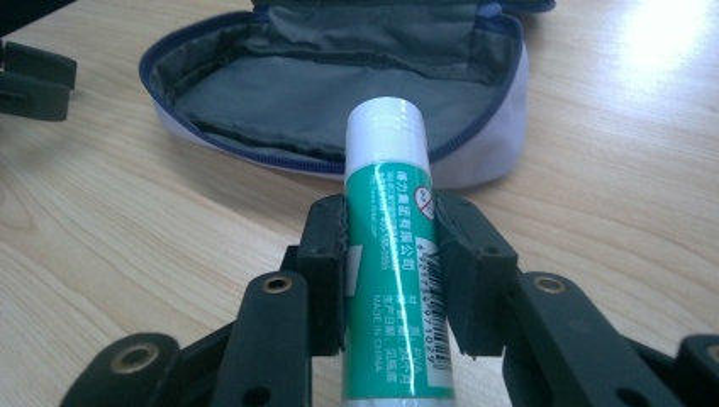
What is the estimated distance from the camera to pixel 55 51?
1.139 ft

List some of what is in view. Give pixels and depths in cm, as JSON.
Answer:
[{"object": "green glue stick", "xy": [390, 255], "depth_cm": 8.6}]

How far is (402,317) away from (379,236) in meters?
0.020

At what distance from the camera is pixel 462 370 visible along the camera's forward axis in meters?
0.132

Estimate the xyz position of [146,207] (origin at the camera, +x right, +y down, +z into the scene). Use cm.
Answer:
(-11.7, 0.3, 20.3)

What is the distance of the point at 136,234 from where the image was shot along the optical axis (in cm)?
19.1

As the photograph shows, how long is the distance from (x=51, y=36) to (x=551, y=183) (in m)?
0.475

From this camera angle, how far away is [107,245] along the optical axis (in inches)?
7.47

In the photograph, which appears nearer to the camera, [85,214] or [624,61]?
[85,214]

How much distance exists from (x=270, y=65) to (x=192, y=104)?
0.061 m

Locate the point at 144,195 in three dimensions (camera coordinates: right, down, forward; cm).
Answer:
(-12.2, -0.4, 20.8)

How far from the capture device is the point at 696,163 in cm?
17.5

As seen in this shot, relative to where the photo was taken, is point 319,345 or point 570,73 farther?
point 570,73

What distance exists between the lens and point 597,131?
196 millimetres

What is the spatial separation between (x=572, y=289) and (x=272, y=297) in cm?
5.5

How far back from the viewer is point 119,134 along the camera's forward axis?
24.9 cm

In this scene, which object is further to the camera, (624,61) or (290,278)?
(624,61)

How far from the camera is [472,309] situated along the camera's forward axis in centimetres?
7.4
